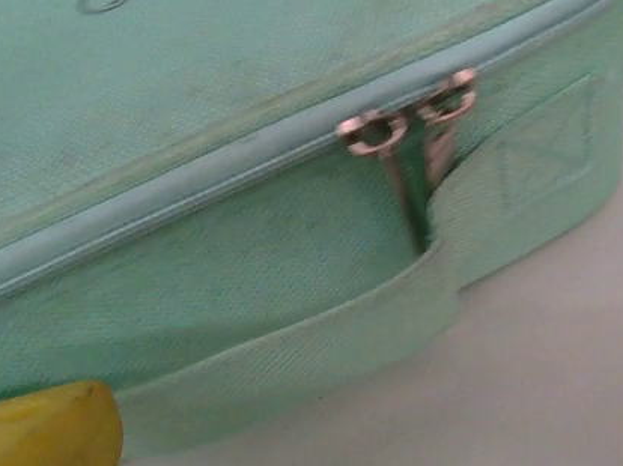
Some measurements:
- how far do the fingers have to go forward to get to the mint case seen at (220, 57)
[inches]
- Approximately 2.3 inches.
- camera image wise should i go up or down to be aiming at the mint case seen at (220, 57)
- Shift up.
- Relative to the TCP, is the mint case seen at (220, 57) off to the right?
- nope
